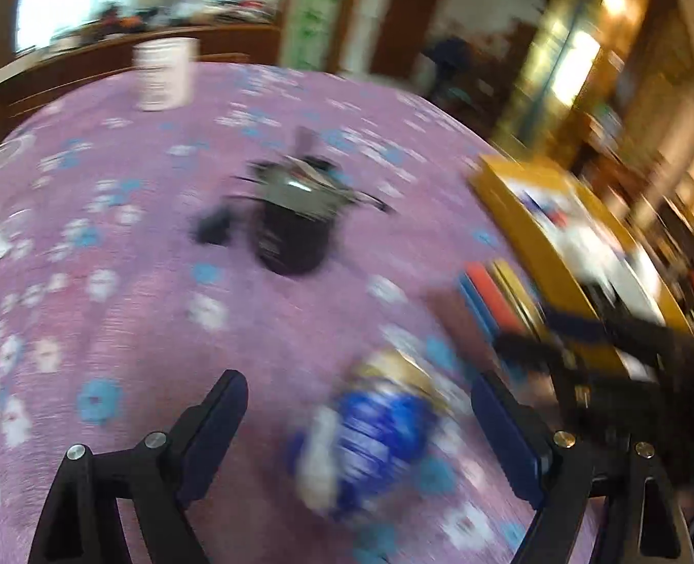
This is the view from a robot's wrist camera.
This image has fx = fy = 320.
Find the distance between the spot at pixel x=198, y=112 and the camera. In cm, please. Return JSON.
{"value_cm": 36.8}
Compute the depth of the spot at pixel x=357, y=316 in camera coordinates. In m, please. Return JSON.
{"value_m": 0.199}
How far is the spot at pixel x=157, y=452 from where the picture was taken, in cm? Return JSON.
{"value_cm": 6.3}
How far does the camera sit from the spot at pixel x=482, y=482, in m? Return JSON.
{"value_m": 0.136}
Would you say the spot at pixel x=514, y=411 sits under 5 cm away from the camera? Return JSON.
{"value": false}
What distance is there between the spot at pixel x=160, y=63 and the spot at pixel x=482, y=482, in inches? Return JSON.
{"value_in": 22.3}
